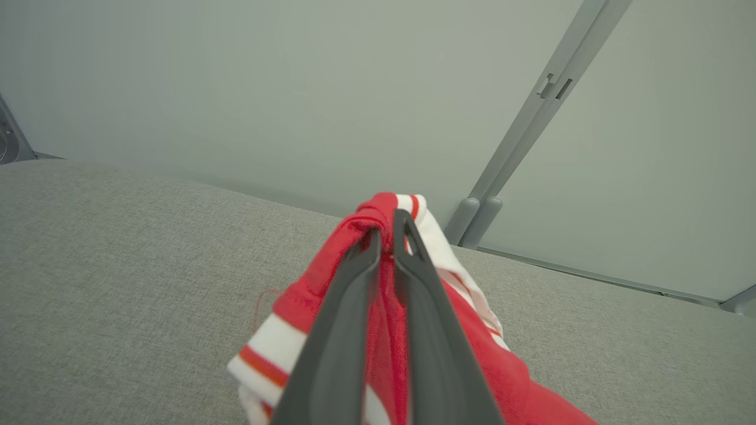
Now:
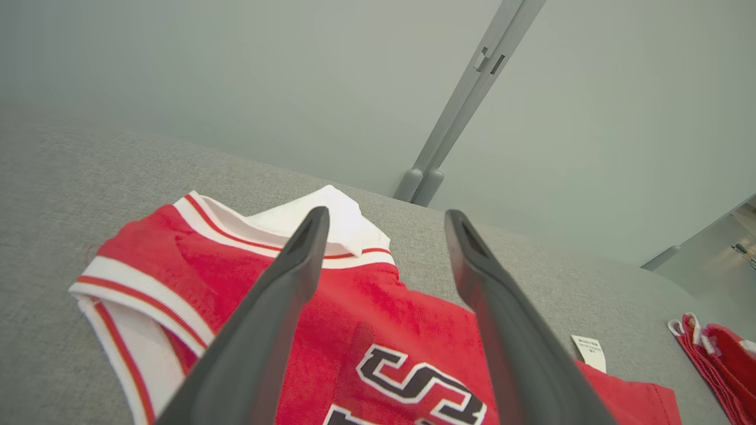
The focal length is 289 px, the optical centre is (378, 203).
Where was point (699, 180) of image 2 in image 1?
out of view
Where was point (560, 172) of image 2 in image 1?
[638, 193]
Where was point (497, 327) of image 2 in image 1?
on the gripper
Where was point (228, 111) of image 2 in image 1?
[291, 152]
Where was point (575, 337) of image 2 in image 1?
out of view
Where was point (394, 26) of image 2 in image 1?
[450, 62]
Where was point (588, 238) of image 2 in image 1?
[673, 262]
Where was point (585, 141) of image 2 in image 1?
[668, 160]
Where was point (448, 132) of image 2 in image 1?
[509, 159]
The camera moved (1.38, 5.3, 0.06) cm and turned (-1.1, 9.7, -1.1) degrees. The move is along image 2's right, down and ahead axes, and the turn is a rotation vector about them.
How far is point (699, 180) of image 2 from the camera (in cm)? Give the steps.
In image 1: out of view, so can't triangulate
Estimated depth: about 77.0 cm
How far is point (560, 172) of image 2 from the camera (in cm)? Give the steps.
In image 1: (638, 193)
Lens distortion: too large to triangulate
Estimated depth: about 69.9 cm
